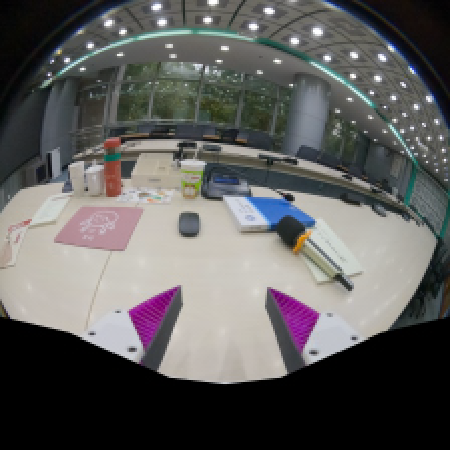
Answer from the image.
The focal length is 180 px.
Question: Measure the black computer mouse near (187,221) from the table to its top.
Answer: It stands 16mm high.

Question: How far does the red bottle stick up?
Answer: I'd say 211mm.

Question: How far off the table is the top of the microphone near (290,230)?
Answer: Its top is 67mm up.

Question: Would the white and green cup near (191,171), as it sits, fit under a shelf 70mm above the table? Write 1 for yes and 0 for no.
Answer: 0

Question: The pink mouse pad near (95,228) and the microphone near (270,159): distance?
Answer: Close to 1751mm.

